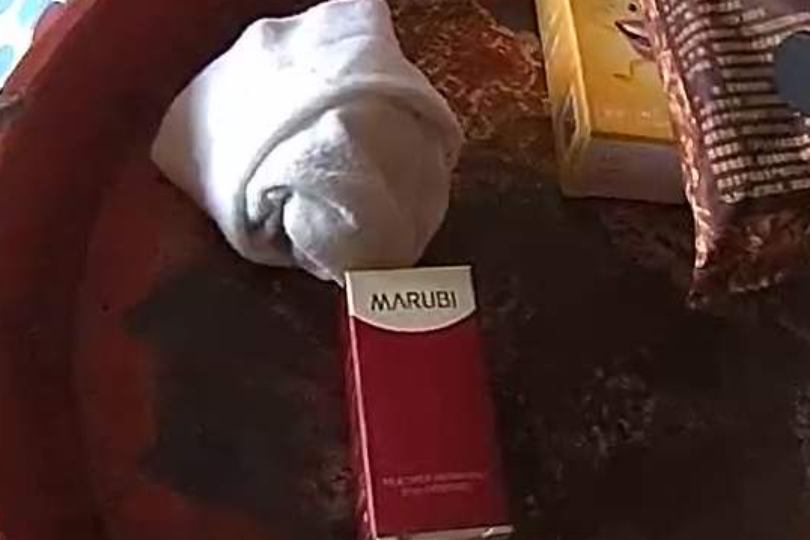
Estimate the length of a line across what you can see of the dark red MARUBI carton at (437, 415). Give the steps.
Physical size ≈ 3.1 cm
Edge pixels: (349, 424), (496, 409)
Size in the image = √((496 - 349)² + (424 - 409)²) = 148 px
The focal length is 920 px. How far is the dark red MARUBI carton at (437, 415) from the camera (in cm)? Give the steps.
Depth = focal length × physical size / size in the image = 920 × 3.1 / 148 = 19.3 cm
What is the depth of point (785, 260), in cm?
21.0
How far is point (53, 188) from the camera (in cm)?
22.0
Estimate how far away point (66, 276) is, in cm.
22.6
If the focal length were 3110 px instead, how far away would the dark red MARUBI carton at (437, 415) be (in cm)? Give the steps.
Depth = focal length × physical size / size in the image = 3110 × 3.1 / 148 = 65.1 cm
